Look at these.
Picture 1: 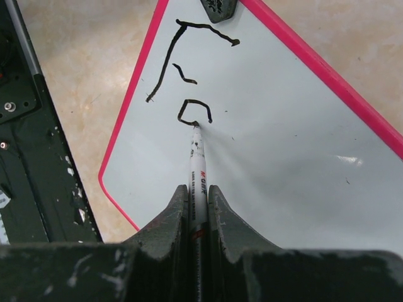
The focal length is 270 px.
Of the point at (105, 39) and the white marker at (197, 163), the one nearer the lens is the white marker at (197, 163).
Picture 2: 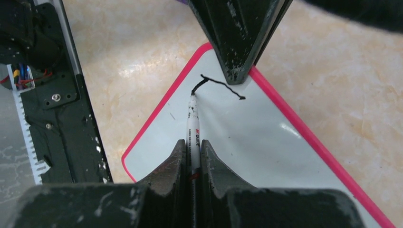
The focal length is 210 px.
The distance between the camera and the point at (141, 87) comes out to 0.38 m.
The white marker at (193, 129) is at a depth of 0.15 m.
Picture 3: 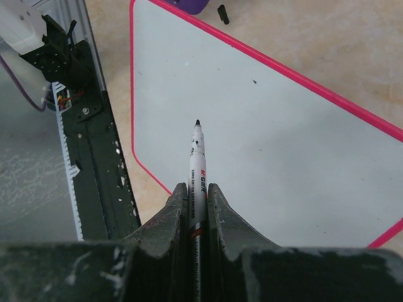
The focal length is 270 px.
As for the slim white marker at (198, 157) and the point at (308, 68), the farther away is the point at (308, 68).
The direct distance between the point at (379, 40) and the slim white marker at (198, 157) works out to 0.43 m.
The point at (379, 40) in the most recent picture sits 0.43 m from the camera.
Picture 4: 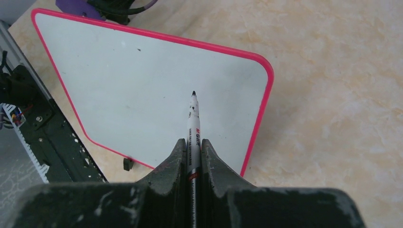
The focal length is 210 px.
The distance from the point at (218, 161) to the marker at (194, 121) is 0.06 m.
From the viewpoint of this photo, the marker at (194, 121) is 0.15 m away.
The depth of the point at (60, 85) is 0.54 m.
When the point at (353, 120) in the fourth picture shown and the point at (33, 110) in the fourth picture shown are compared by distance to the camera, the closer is the point at (353, 120) in the fourth picture shown.
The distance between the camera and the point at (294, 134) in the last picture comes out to 0.40 m.
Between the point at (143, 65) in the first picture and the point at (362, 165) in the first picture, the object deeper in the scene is the point at (143, 65) in the first picture.
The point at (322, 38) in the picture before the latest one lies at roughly 0.46 m from the camera.
